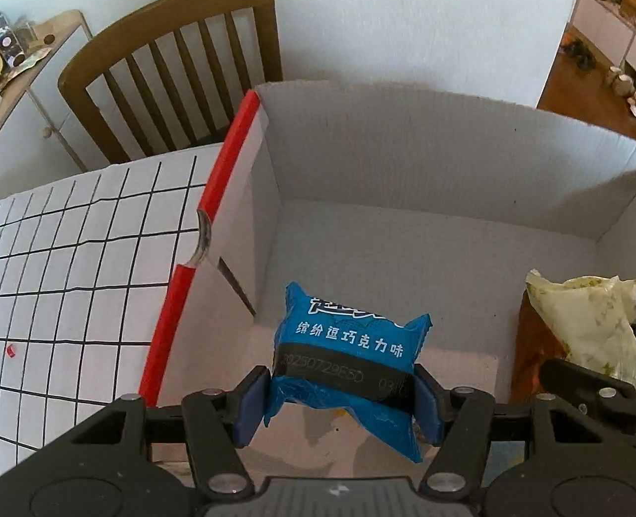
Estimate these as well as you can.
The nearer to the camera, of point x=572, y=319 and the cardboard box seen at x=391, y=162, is point x=572, y=319.
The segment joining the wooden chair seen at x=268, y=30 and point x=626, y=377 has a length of 31 inches.
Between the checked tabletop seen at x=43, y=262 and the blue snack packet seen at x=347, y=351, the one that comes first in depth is the blue snack packet.
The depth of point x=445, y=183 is 10 inches.
